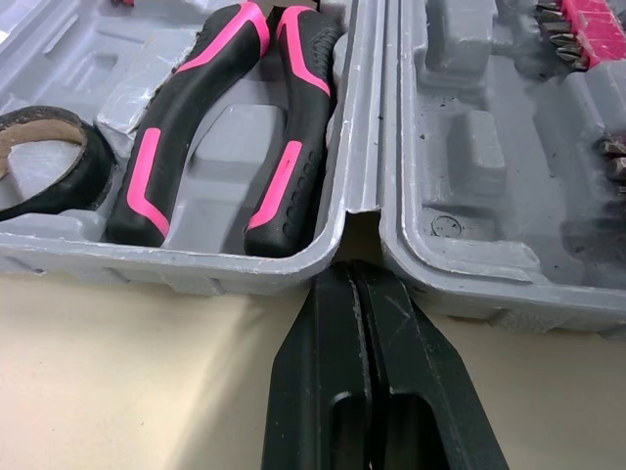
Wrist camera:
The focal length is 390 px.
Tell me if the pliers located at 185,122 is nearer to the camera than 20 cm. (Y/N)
Y
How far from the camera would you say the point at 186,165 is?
10.6 cm
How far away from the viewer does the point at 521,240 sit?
9.8 cm
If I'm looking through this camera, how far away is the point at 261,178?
10.3 cm
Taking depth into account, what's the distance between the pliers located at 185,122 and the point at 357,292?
6.9 cm
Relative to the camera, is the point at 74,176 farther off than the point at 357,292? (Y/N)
Y
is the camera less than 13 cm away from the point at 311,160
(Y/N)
Y
